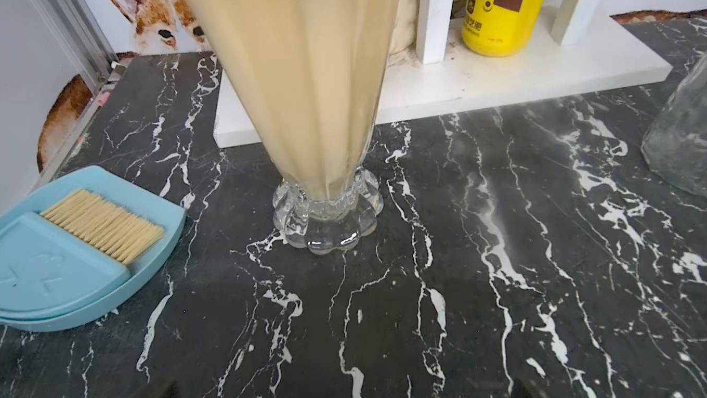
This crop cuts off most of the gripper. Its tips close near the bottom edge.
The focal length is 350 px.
From fingertips to the blue dustpan at (34,281), what's the distance (centimetres)? Answer in JSON.
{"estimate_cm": 26.1}
